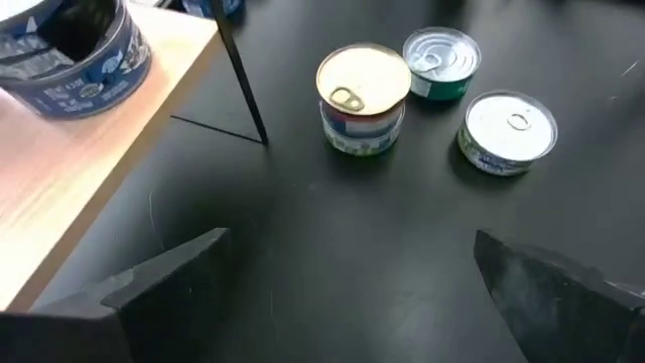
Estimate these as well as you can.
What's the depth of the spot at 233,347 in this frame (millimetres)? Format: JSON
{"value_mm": 270}
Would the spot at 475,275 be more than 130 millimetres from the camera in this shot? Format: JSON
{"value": true}
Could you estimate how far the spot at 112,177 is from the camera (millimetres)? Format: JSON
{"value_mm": 182}
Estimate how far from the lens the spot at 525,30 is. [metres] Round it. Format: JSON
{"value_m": 0.42}
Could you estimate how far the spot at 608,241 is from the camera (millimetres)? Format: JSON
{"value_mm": 295}
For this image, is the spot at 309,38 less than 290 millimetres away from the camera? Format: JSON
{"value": false}
